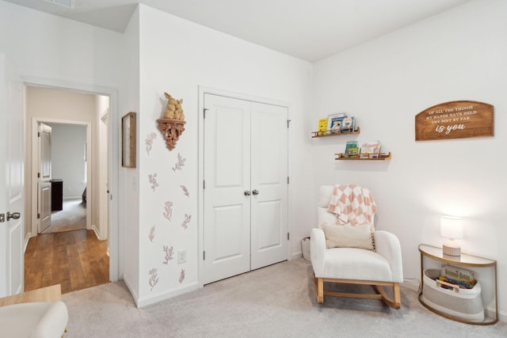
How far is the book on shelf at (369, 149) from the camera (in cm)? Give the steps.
Endpoints: (359, 149), (380, 149)
Actual size ≈ 22.7 cm
Apparent size = 380 - 359 = 21 px
Focal length ≈ 270 px
Depth = focal length * actual size / apparent size = 270 * 22.7 / 21 = 291.9 cm
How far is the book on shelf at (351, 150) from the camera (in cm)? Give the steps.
Endpoints: (352, 140), (352, 157)
Actual size ≈ 19.5 cm
Apparent size = 157 - 140 = 17 px
Depth = focal length * actual size / apparent size = 270 * 19.5 / 17 = 309.7 cm
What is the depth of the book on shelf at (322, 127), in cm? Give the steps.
Endpoints: (323, 118), (321, 135)
Actual size ≈ 22.7 cm
Apparent size = sqrt((323 - 321)^2 + (135 - 118)^2) = 17 px
Depth = focal length * actual size / apparent size = 270 * 22.7 / 17 = 360.5 cm
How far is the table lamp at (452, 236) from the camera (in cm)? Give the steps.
Endpoints: (451, 216), (451, 256)
Actual size ≈ 32.7 cm
Apparent size = 256 - 216 = 40 px
Depth = focal length * actual size / apparent size = 270 * 32.7 / 40 = 220.7 cm
